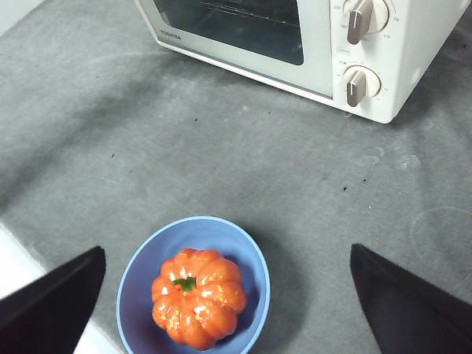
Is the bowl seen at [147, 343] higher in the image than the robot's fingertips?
No.

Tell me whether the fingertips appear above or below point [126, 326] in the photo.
The fingertips appear above point [126, 326] in the photo.

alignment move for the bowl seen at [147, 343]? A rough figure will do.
Go 7 centimeters left and 18 centimeters down.

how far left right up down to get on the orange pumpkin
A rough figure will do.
That's 2 centimeters left and 13 centimeters down.

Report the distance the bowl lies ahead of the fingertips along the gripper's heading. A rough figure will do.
13 centimeters.

